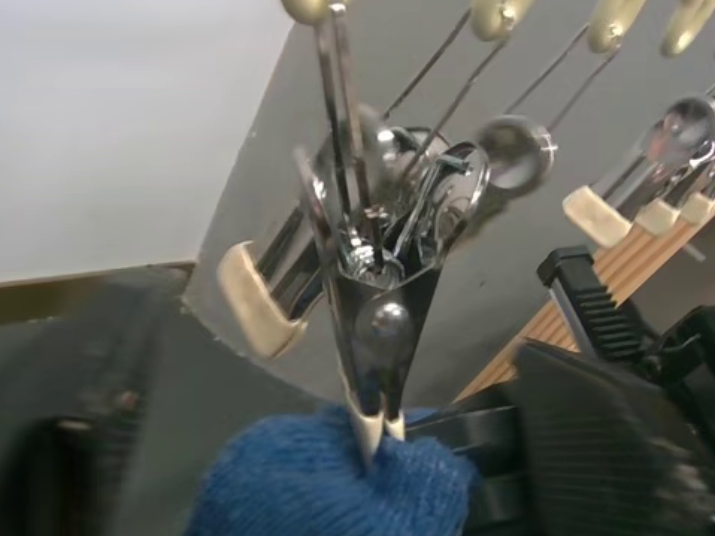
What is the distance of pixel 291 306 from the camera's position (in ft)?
0.356

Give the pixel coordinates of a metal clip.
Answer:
[379,329]

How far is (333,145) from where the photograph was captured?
0.360 ft

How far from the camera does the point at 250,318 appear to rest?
12.9cm

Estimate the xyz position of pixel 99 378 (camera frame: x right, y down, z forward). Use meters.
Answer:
(-0.033, 0.014, 0.071)

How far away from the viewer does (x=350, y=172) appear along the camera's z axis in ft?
0.346

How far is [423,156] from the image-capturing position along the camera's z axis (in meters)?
0.117

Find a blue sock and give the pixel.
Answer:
[327,508]

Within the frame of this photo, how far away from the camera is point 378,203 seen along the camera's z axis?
106 mm

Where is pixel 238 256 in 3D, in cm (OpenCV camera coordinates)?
(-2.9, -0.3, 14.1)

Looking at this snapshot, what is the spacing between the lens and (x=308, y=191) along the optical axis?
108 millimetres

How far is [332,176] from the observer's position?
0.352 feet
